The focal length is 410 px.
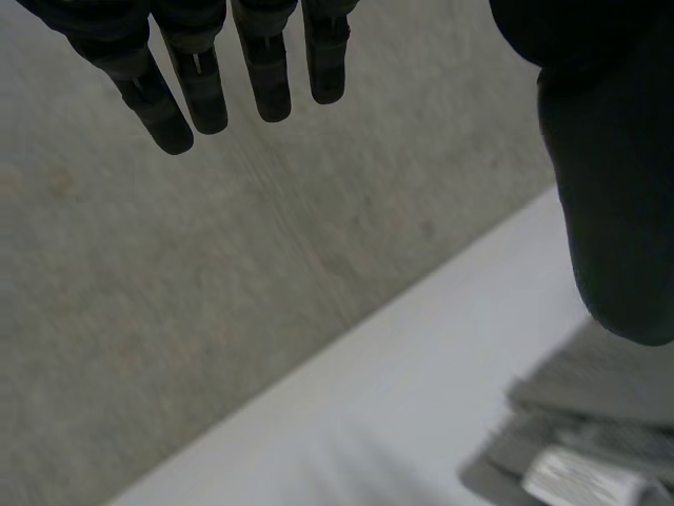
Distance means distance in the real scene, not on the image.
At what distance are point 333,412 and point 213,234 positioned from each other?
0.31 m

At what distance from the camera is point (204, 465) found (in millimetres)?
515

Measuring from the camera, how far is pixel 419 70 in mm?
745

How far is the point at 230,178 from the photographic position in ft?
2.06

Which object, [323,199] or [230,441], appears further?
[323,199]

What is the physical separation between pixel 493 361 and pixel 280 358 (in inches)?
13.57

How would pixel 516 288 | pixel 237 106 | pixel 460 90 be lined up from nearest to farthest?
pixel 516 288 → pixel 237 106 → pixel 460 90

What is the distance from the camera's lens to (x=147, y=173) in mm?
589

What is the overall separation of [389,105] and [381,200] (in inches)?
6.66

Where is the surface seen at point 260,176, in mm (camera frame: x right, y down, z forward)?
(-120, -124, 643)

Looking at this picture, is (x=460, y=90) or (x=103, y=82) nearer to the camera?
(x=103, y=82)

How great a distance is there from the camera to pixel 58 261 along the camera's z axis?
0.55 m

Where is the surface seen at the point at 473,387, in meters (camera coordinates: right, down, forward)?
(0.126, 0.121, 0.382)

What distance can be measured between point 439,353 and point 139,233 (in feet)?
1.43

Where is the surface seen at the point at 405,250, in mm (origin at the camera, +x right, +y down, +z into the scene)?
(118, -11, 722)

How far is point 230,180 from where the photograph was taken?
62.7 centimetres

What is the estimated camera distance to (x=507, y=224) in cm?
76.9

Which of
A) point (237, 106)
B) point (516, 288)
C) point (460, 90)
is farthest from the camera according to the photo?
point (460, 90)

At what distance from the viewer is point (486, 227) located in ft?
2.56

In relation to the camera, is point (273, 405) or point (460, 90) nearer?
point (273, 405)

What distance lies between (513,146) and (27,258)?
0.83 m

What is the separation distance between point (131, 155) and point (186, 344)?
0.921ft

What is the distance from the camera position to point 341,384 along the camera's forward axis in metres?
0.52
